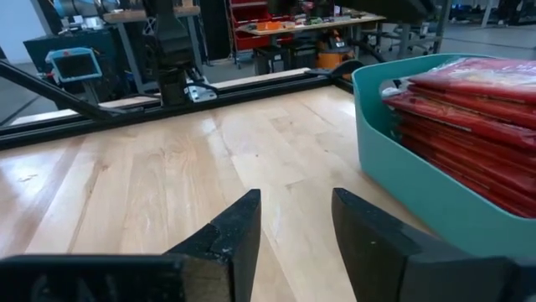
The separation between the fingertips and the basket at 488,231 measures seventeen centimetres.
The in-plane displacement between the gripper axis and the bag at 494,78 amounts to nineteen centimetres to the right and three centimetres up.
The along-axis distance from the fingertips to the bag at 494,78 works out to sixteen centimetres.
